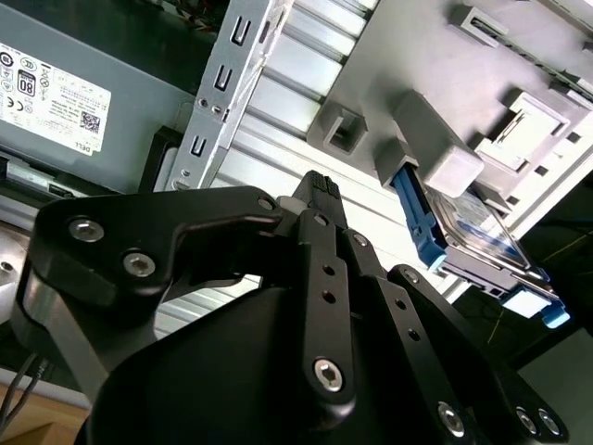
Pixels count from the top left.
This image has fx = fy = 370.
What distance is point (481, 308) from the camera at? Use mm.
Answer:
about 1571 mm
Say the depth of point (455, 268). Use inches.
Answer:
about 10 in
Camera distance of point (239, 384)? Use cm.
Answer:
about 6 cm
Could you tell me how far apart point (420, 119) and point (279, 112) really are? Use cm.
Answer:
about 13 cm
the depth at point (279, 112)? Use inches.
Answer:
about 14 in
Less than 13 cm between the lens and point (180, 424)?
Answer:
yes
